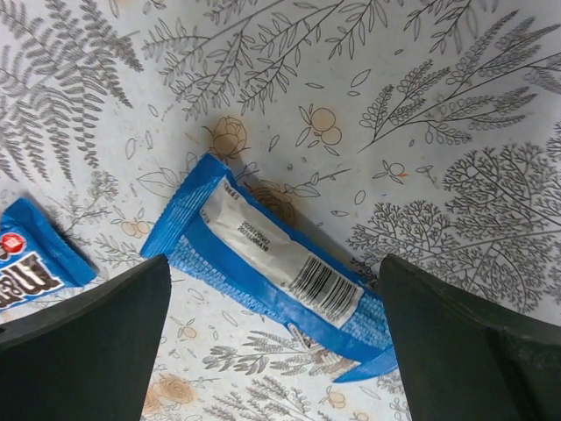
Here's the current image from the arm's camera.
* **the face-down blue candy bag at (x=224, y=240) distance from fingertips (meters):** 0.028
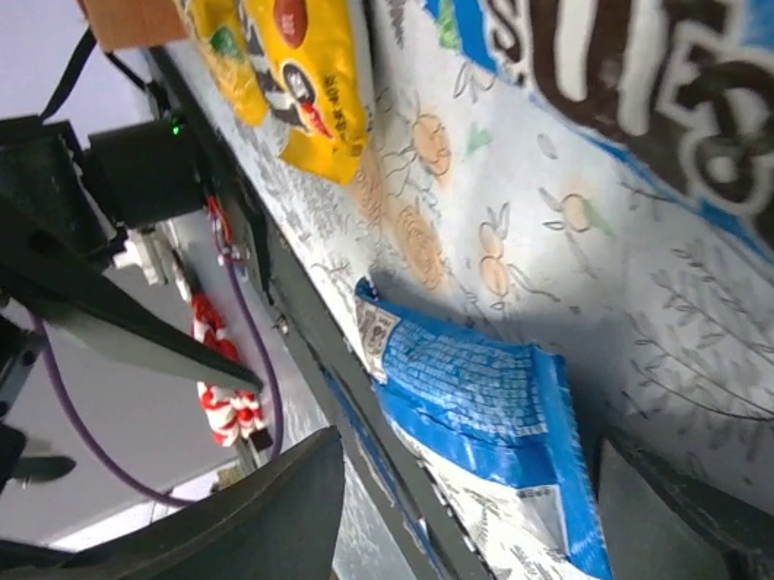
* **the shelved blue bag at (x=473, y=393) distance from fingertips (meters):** 0.012
